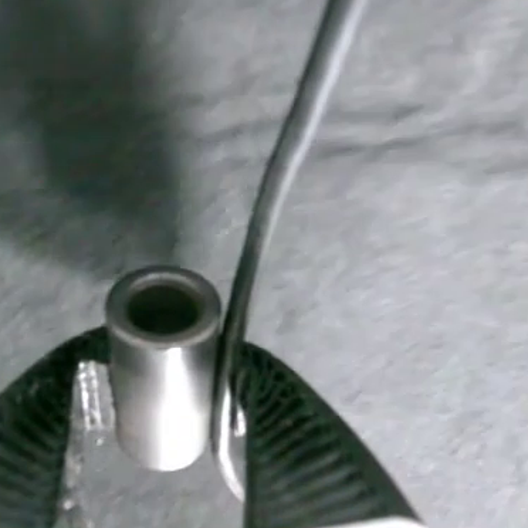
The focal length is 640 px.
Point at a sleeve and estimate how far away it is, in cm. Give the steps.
Pixel: (161, 406)
Edges: (108, 368), (215, 368)
Size in pixels = 215 − 108 = 107 px
Real size ≈ 1.9 cm
Distance = focal length × real size ÷ size in pixels = 640 × 1.9 ÷ 107 = 11.4 cm
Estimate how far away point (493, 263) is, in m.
0.144
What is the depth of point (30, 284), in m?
0.153
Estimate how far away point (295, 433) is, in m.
0.099
